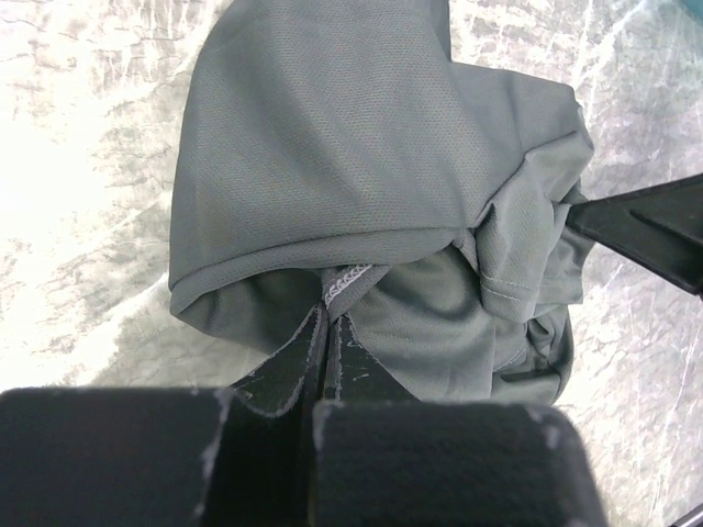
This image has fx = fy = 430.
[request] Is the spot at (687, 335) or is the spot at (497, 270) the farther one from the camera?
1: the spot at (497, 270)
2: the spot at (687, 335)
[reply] 2
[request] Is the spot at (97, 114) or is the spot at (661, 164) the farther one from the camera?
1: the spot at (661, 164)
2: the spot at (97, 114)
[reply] 1
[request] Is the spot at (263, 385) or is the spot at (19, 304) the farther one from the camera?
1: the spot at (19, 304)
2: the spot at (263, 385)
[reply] 1
